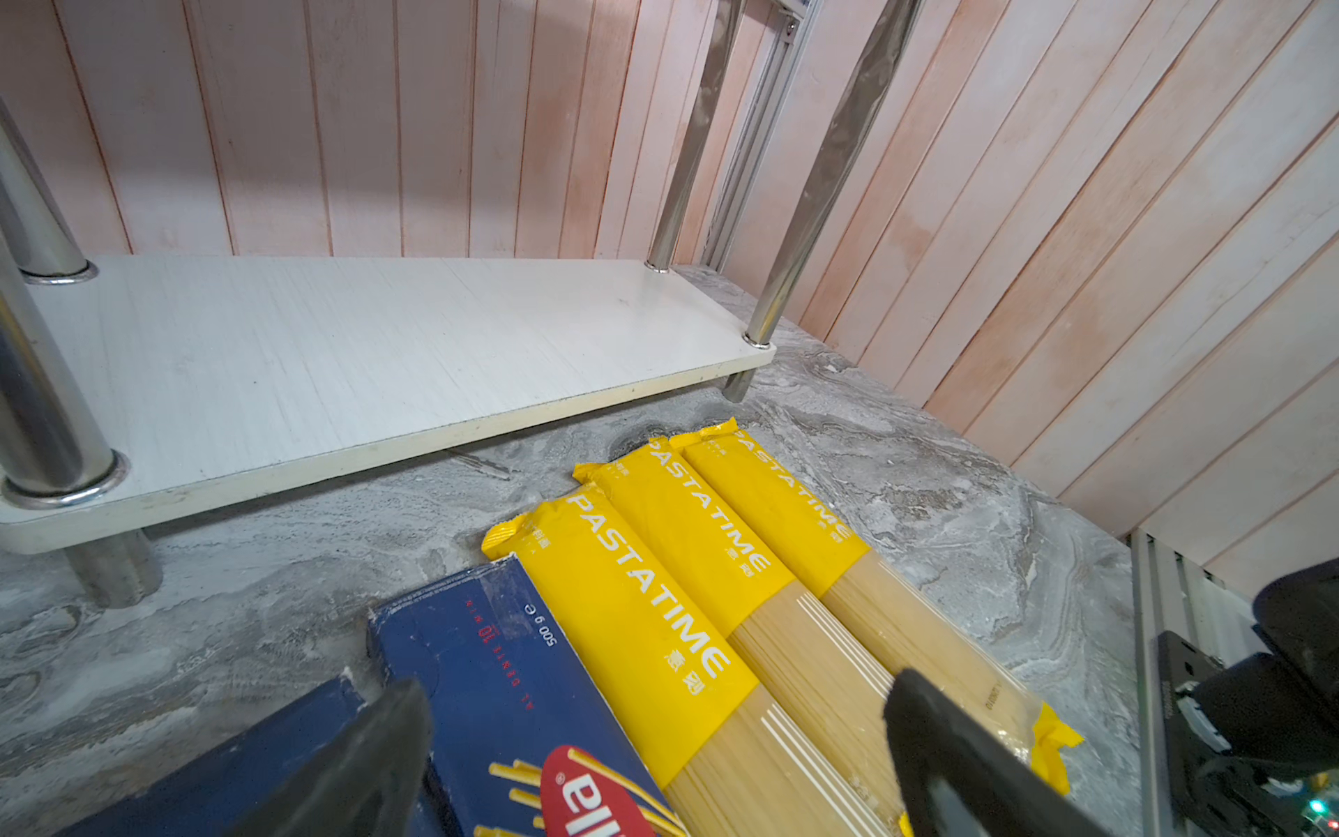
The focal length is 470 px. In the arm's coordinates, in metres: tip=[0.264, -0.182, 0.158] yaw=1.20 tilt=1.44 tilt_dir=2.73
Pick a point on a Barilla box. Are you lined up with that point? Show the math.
Barilla box: at (537, 765)
Spot straight below the gripper: below the picture
Offset right in the picture ~ -0.017 m
Offset up in the picture ~ 0.027 m
Picture right, in the arm's axes = (cos(yaw), sin(yaw)) = (cos(1.20), sin(1.20)) = (0.362, 0.932)
Picture up, in the arm's axes = (-sin(yaw), cos(yaw)) = (-0.932, 0.362)
Move = offset right * picture right + offset up * picture up = -0.017 * (0.362, 0.932) + 0.027 * (-0.932, 0.362) = (-0.031, -0.006) m
Target = tip + move = (0.264, -0.182) + (-0.031, -0.006) = (0.233, -0.188) m
Length of the move = sqrt((-0.031)**2 + (-0.006)**2) = 0.032 m
Lined up (within 0.02 m)? 0.032 >= 0.02, so no
